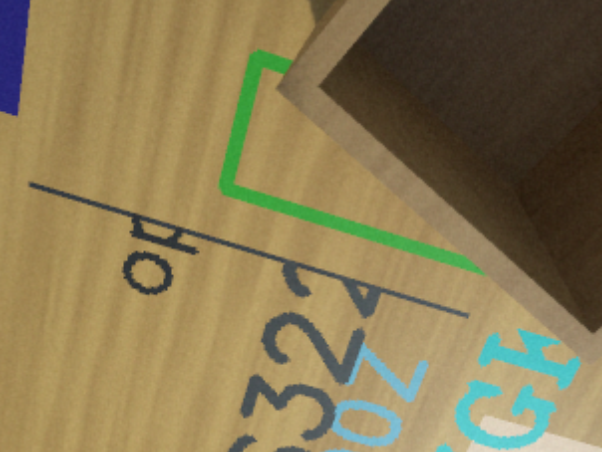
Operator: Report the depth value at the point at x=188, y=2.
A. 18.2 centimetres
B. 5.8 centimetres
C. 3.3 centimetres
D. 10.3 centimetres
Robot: A
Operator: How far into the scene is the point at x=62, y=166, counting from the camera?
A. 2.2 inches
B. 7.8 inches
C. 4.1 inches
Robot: B
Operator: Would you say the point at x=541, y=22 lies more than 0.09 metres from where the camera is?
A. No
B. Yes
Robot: B
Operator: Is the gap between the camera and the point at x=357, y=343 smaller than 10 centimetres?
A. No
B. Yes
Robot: A
